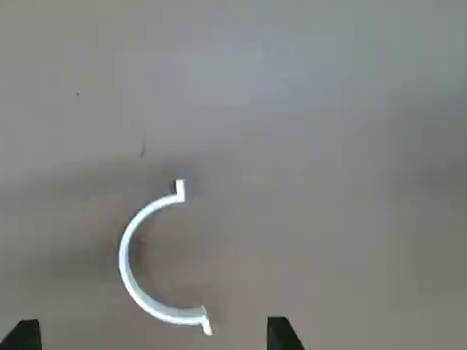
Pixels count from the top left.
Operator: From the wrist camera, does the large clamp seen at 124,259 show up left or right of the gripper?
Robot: left
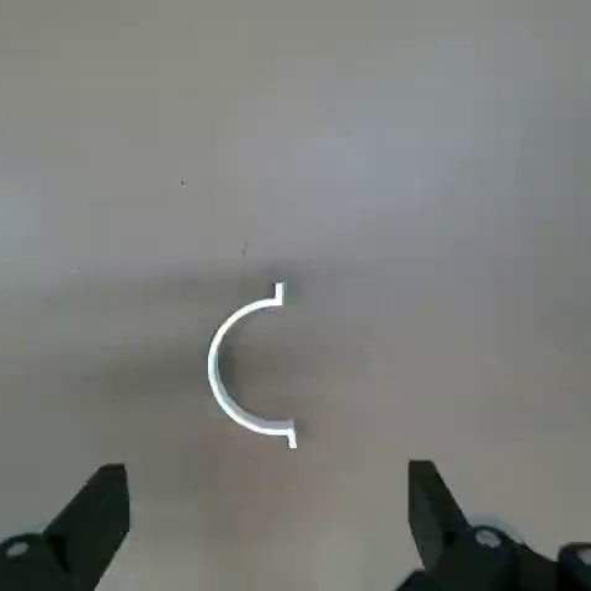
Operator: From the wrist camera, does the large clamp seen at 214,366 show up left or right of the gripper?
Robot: left
